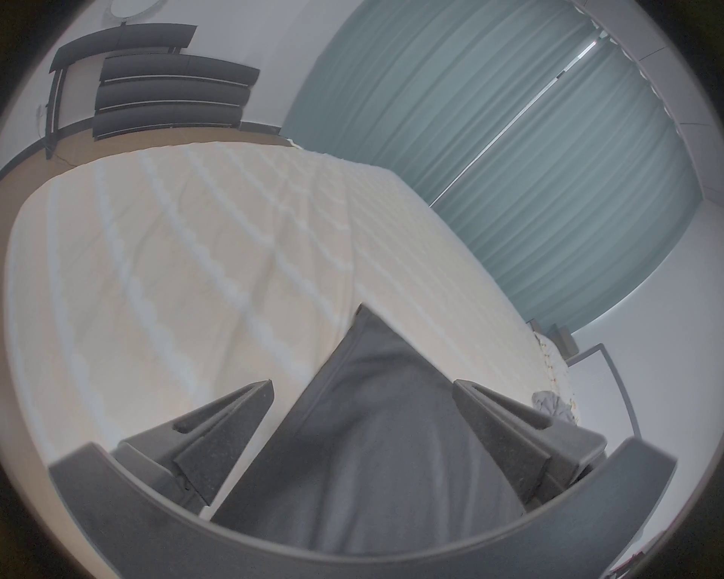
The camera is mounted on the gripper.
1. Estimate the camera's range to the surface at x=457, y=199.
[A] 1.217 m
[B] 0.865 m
A
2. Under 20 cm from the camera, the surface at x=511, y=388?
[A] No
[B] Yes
A
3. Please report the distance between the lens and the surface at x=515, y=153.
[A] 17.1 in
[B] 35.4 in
B
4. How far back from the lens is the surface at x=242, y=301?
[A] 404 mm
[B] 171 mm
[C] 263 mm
B
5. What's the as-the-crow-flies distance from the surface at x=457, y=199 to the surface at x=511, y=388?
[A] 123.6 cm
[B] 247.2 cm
A
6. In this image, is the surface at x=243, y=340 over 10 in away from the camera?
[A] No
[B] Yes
A
